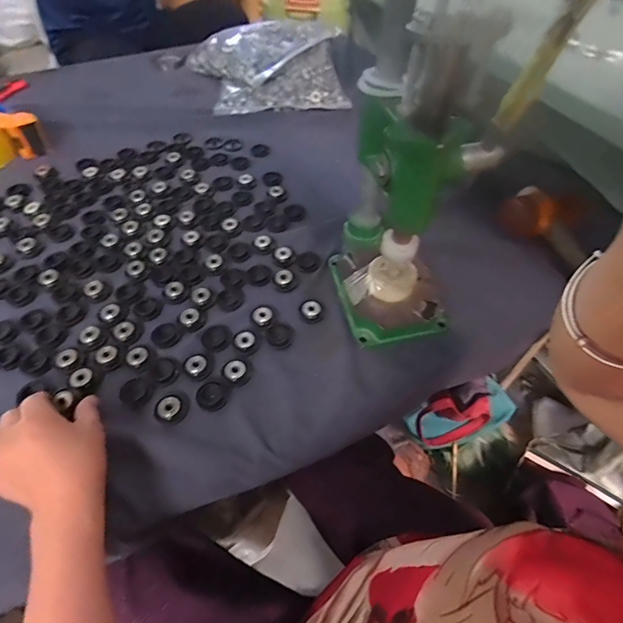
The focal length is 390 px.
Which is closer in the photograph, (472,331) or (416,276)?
(416,276)

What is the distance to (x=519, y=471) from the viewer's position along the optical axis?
749 millimetres

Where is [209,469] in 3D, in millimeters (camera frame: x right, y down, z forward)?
(-99, 153, 383)

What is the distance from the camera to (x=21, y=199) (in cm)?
59.1

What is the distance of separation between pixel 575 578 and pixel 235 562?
13.83 inches

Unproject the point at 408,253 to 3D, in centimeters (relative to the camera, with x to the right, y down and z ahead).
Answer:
(10.4, -6.2, 42.3)

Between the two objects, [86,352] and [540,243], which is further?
[540,243]

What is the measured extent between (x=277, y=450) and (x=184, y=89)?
0.793m

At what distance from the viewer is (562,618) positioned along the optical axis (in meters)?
0.202

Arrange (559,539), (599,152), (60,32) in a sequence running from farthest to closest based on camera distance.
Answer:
(60,32) → (599,152) → (559,539)

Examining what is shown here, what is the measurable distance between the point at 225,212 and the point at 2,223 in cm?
31.5

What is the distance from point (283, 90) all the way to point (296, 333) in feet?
1.768

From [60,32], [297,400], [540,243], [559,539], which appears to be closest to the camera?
[559,539]

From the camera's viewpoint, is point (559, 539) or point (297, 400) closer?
point (559, 539)

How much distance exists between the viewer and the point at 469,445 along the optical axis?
2.693 feet

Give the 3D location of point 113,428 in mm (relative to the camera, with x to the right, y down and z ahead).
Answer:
(-201, 119, 400)

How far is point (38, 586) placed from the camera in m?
0.277

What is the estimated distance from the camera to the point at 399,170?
1.143ft

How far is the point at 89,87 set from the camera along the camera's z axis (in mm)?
877

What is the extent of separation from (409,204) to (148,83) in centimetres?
77.8

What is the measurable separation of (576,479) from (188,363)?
757mm

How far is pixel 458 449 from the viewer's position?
789mm

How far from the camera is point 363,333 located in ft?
1.533
